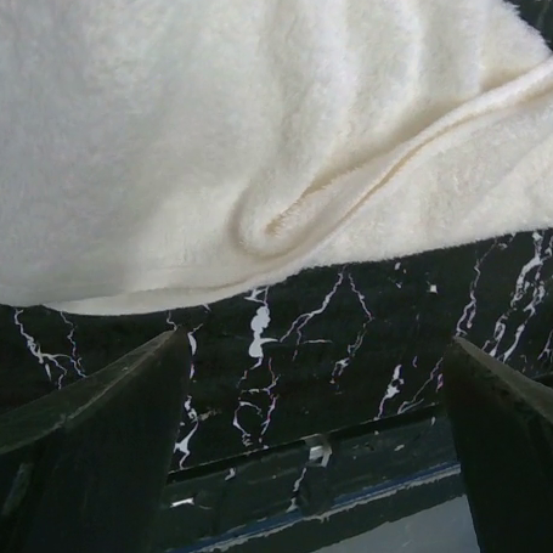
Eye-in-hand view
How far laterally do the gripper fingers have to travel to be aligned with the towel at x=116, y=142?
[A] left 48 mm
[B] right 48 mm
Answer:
[A] left 48 mm
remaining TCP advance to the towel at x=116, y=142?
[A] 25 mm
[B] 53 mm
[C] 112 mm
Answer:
[A] 25 mm
